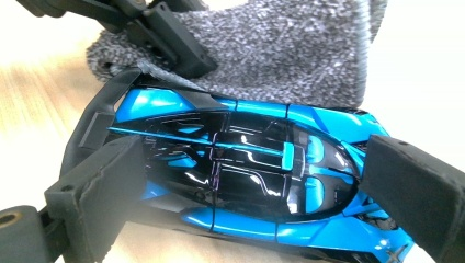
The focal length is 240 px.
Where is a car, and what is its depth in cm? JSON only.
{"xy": [253, 162], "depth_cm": 9.1}
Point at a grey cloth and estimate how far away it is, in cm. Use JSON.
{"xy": [286, 46], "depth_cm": 10.5}
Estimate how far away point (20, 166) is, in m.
0.130
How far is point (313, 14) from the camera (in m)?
0.098
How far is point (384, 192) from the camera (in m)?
0.075
